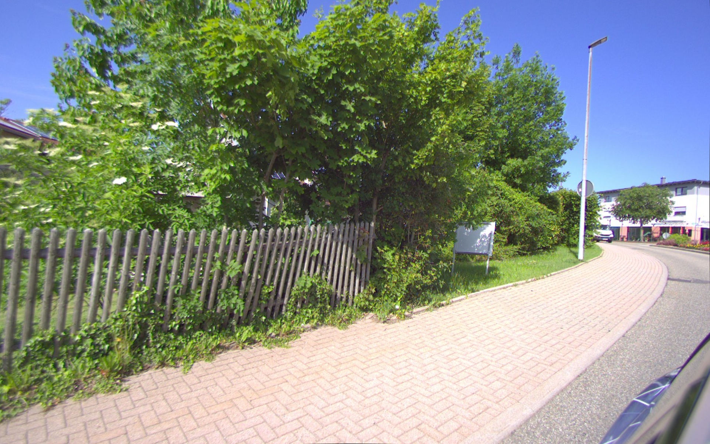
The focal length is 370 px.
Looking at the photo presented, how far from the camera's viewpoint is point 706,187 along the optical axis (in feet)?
172

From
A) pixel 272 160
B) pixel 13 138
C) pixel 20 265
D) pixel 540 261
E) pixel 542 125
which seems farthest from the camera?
pixel 542 125

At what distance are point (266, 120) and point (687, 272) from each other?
1414 centimetres

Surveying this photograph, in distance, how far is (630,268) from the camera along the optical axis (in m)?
11.8

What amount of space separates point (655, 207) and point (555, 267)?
56.1 m

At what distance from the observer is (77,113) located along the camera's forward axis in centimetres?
500

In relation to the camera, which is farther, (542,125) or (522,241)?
(542,125)

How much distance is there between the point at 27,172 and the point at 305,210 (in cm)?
370

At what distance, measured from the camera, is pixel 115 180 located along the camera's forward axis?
370 centimetres

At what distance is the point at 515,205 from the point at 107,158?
12133mm

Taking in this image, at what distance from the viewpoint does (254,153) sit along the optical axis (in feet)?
15.6

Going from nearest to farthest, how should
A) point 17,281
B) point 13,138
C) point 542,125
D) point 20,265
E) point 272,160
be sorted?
1. point 17,281
2. point 13,138
3. point 20,265
4. point 272,160
5. point 542,125

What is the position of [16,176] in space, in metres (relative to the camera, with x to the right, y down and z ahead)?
(-2.85, -0.34, 3.13)

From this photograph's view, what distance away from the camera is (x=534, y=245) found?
45.0ft

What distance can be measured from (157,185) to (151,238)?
1071mm

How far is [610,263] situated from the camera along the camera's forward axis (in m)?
12.7

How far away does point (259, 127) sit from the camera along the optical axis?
4.08m

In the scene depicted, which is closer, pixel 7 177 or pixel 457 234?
pixel 7 177

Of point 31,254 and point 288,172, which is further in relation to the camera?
point 288,172

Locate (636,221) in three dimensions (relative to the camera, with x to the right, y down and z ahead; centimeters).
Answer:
(4275, 46, 5482)

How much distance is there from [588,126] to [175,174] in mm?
14037

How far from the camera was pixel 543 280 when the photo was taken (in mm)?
8279

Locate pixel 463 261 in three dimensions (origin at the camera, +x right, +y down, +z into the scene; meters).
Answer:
(3.70, 1.36, 11.99)
